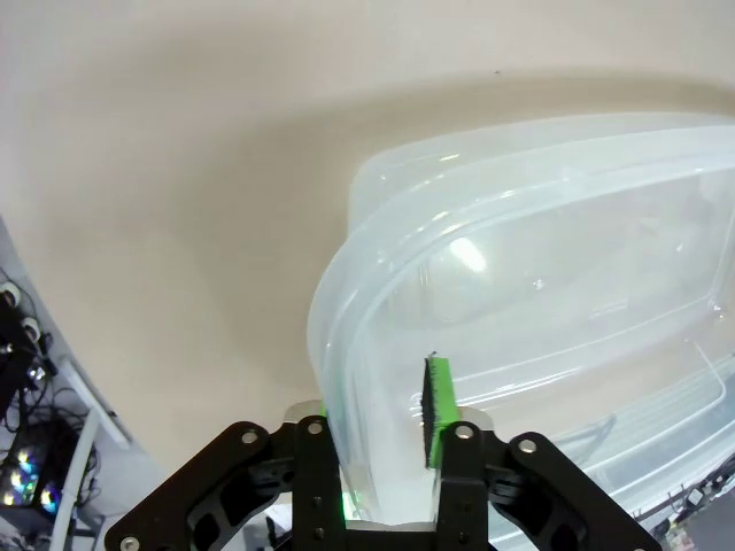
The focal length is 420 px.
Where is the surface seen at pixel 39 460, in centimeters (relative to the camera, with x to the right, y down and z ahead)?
(-136.3, 74.6, 122.0)

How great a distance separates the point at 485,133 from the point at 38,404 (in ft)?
6.268

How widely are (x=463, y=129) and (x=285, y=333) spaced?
125 millimetres

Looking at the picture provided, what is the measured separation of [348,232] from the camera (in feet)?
0.580

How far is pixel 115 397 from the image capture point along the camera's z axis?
0.681ft

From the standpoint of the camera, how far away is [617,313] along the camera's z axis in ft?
0.749

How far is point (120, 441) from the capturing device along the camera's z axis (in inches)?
57.62

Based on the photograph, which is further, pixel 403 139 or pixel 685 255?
pixel 685 255

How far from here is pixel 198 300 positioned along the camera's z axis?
18.3cm

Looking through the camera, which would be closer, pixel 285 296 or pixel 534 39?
pixel 534 39

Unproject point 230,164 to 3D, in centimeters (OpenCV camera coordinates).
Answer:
(-5.4, -4.6, 15.3)

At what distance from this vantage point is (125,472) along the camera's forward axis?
1.586m

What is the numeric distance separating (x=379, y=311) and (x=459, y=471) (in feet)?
0.359

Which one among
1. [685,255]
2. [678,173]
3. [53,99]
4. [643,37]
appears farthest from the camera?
[685,255]

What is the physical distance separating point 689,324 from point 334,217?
0.281 meters

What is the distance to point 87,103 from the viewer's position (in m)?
0.128

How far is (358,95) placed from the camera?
0.483 feet

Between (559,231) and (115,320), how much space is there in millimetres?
224

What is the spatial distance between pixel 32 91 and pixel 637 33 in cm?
27.0

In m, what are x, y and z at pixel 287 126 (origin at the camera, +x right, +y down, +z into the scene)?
(-0.031, -0.059, 0.150)

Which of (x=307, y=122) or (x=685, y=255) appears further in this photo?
(x=685, y=255)

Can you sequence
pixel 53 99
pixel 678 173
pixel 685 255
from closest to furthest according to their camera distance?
pixel 53 99 < pixel 678 173 < pixel 685 255

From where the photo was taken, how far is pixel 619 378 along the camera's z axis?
10.06 inches
